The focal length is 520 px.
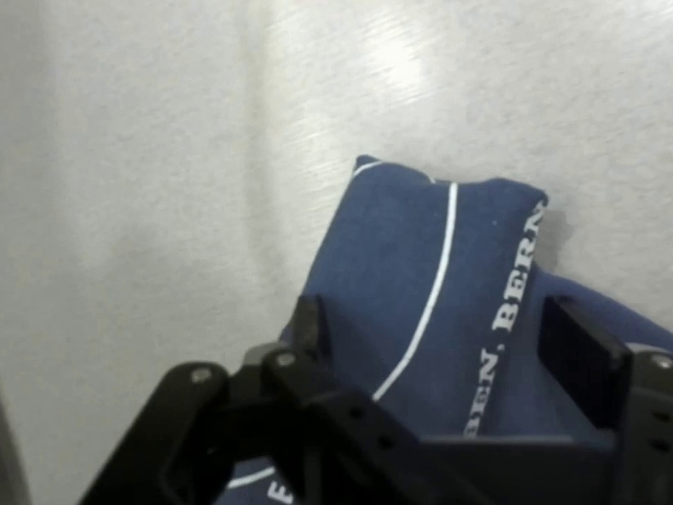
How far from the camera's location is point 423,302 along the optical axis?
158mm

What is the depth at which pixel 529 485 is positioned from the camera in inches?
3.38

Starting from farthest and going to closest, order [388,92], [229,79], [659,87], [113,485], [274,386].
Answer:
[229,79] → [388,92] → [659,87] → [274,386] → [113,485]

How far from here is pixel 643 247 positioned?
16.1 centimetres

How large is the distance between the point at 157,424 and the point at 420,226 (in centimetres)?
9.6

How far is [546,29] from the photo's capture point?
0.170m

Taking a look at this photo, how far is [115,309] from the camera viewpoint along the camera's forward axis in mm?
244

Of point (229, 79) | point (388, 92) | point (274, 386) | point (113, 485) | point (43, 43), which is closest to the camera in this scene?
point (113, 485)

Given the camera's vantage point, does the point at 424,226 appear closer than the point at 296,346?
No

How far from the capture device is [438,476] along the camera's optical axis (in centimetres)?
7.7

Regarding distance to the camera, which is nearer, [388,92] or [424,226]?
[424,226]

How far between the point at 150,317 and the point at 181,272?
27mm

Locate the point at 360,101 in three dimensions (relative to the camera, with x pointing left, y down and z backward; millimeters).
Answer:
(-9, -56, -195)

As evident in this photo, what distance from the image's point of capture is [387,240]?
0.164 metres

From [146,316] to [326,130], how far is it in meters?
0.118

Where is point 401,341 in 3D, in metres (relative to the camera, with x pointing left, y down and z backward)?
(-0.020, 0.027, -0.159)

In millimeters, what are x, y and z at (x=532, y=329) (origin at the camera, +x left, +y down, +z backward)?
(-62, 24, -166)

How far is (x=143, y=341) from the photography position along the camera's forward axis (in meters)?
0.238

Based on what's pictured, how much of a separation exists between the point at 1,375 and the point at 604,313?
0.289 m

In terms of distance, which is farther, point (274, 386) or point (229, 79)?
point (229, 79)

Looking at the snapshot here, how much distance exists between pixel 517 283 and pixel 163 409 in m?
0.105

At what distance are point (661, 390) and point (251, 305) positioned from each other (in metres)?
0.149

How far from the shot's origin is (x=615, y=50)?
0.535 feet
